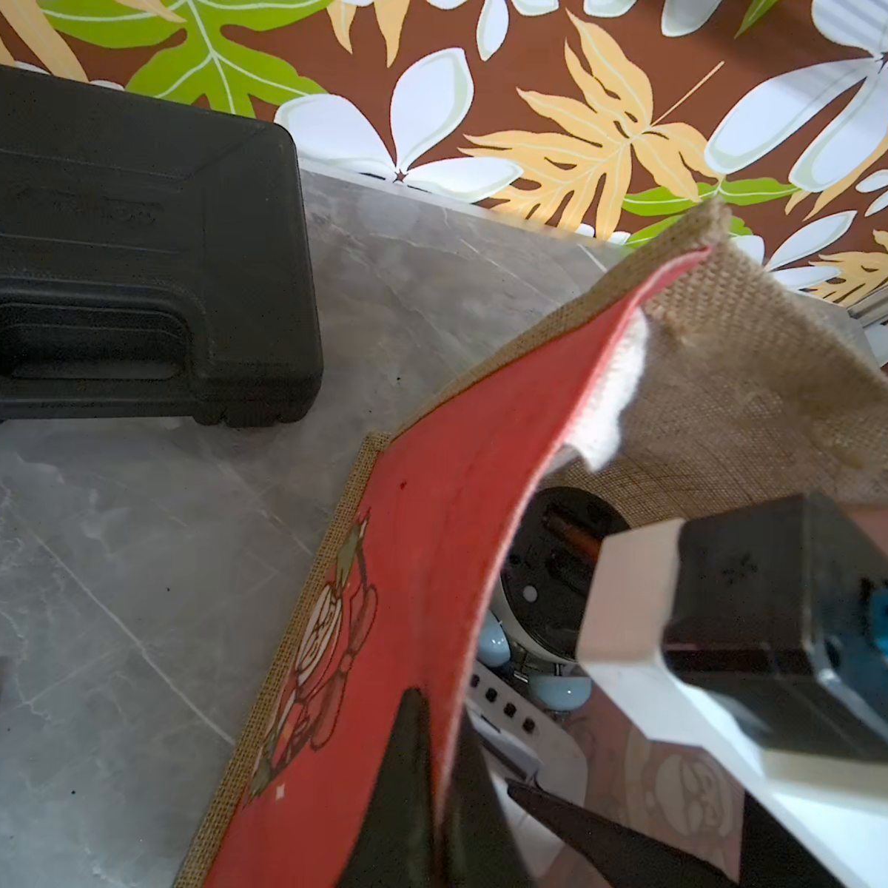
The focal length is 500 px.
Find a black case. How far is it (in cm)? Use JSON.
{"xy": [39, 245], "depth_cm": 24.6}
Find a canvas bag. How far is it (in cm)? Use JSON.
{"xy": [764, 411], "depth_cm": 17.2}
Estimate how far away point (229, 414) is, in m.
0.294
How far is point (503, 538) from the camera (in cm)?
8.7
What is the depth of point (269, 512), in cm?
30.8
